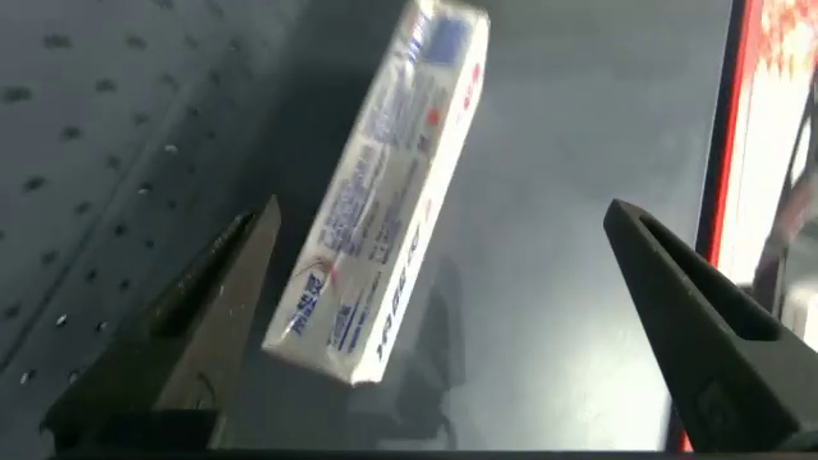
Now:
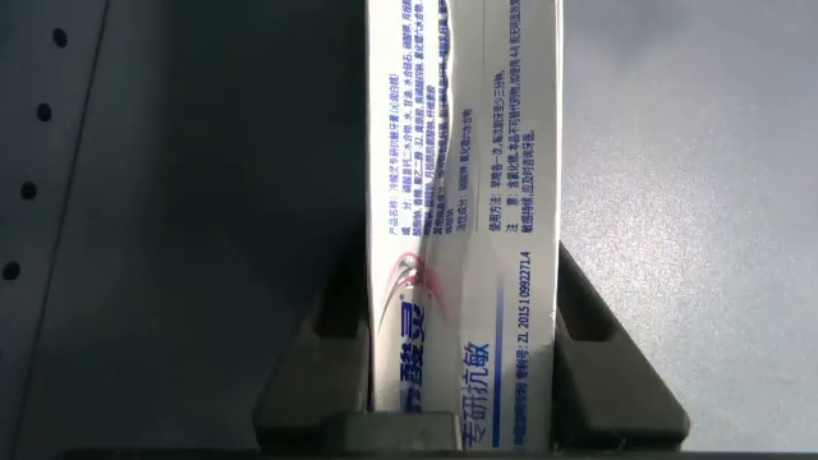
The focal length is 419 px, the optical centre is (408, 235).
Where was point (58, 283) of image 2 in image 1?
[169, 255]
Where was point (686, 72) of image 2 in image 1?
[529, 217]
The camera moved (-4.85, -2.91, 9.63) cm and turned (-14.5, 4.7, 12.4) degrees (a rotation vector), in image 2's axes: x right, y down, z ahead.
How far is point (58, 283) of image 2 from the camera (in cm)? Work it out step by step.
Same point in image 1: (169, 255)
Lens distortion: small
Without the rotation = (169, 255) rotated by (14.5, -4.7, -12.4) degrees = (119, 205)
Parallax in y = 205 - 283 = -78 px
Pixels from centre = 205 - 235 = -30 px
Depth = (focal length · move down - pixels from centre · move ahead) / parallax = (419 · (-2.91) - (-30) · 9.63) / (-78) = (-1219.29 - (-288.9)) / (-78) = -930.39 / (-78) = 11.9 cm
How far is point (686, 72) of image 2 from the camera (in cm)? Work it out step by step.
Same point in image 1: (529, 217)
Lens distortion: small
Without the rotation = (529, 217) rotated by (14.5, -4.7, -12.4) degrees = (479, 86)
Parallax in x = 479 - 686 = -207 px
Pixels from centre = 479 - 408 = 71 px
Depth = (focal length · move right - pixels from centre · move ahead) / parallax = (419 · (-4.85) - 71 · 9.63) / (-207) = (-2032.15 - 683.73) / (-207) = -2715.88 / (-207) = 13.1 cm
